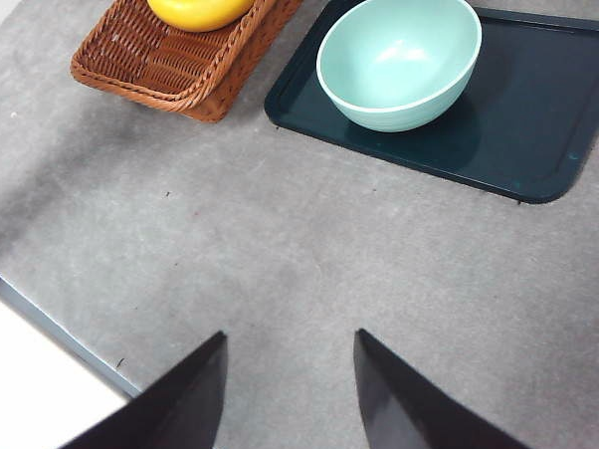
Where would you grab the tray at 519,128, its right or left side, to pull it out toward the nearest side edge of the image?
Right.
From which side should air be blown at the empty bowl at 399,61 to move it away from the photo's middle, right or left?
Left.
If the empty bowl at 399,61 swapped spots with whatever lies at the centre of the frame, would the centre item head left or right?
Right.
